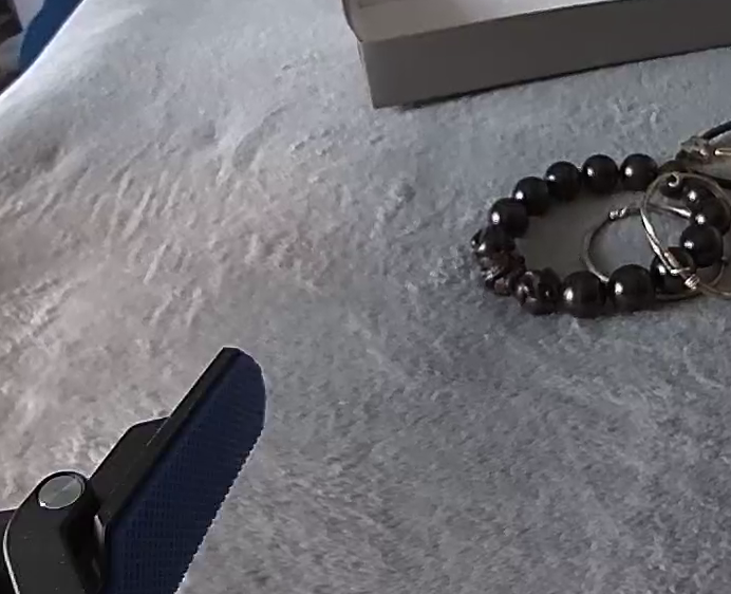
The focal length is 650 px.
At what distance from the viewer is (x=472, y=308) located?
8.05 inches

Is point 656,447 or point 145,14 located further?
point 145,14

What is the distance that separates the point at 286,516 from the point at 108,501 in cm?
8.9

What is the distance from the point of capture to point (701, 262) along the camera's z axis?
18.4 cm

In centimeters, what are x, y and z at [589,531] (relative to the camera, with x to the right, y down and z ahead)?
(4.8, 5.6, 13.9)

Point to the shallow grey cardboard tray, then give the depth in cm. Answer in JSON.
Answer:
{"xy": [592, 32], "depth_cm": 28.8}

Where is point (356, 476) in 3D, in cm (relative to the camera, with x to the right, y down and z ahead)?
(-0.4, 4.7, 16.8)

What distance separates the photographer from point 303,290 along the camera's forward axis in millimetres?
229

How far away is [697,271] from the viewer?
189mm

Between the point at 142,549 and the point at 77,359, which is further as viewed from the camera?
the point at 77,359

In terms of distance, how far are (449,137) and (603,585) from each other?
210mm

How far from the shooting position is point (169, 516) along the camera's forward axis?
8.8 centimetres

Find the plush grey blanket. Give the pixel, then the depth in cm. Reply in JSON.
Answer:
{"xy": [211, 211], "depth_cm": 28.0}

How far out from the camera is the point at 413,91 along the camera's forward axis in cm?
30.7

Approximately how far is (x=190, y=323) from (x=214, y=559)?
9.3cm

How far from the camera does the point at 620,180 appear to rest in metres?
0.231

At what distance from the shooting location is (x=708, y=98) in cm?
26.4

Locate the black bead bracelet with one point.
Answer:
[592,235]

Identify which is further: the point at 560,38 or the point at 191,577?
the point at 560,38
